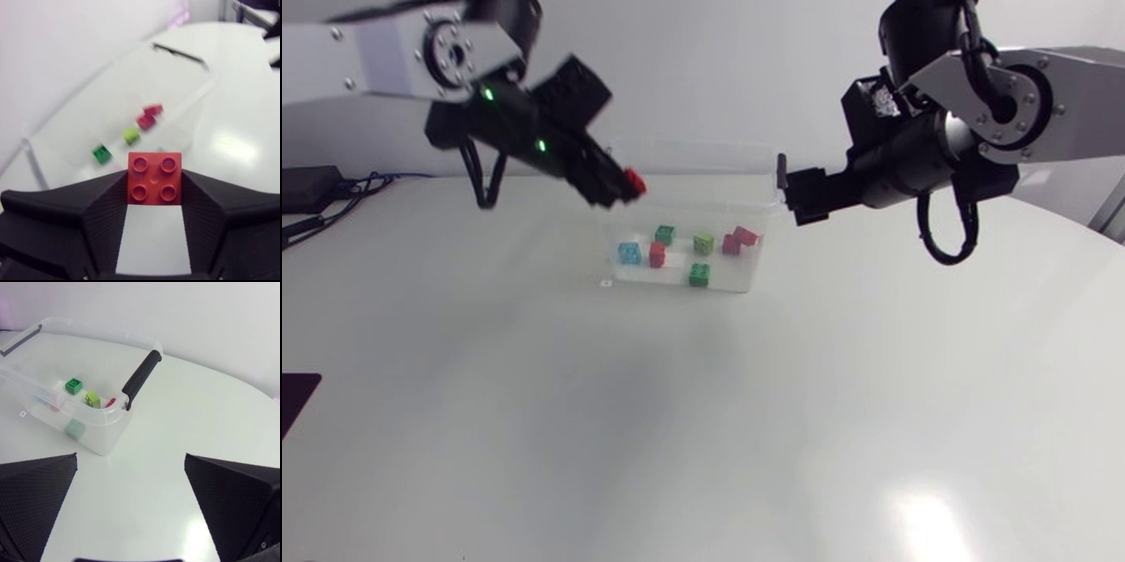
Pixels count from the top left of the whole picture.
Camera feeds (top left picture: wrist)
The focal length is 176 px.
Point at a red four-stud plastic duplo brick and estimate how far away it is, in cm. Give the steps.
Location: (155, 178)
Endpoints: (154, 152), (154, 204)
Size in the image = 204 − 152 = 52 px
Real size ≈ 3.1 cm
Distance = focal length × real size ÷ size in the image = 176 × 3.1 ÷ 52 = 10.5 cm
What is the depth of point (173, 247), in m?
0.250
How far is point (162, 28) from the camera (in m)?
0.763
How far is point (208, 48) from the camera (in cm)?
58.9
